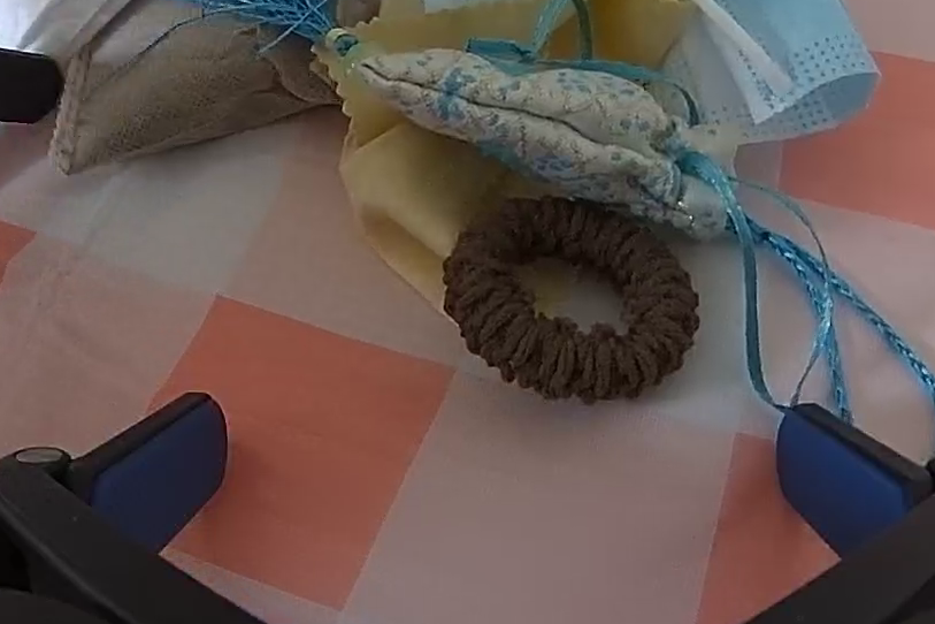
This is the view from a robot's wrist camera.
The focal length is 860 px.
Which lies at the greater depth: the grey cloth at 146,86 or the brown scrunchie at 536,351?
grey cloth
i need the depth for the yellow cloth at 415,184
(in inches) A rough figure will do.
7
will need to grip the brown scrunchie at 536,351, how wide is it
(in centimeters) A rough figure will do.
5
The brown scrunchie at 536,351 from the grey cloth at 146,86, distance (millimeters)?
118
